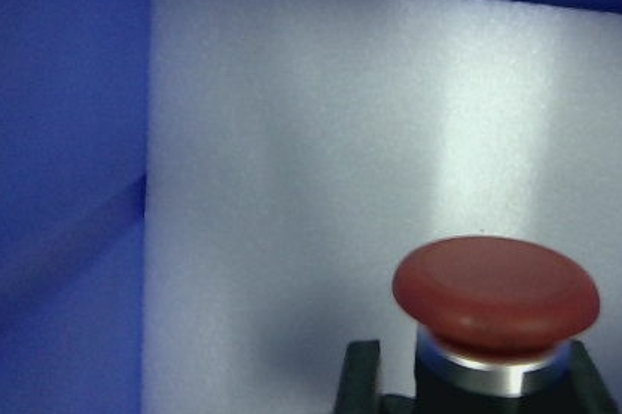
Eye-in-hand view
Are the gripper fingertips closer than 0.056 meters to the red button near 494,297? Yes.
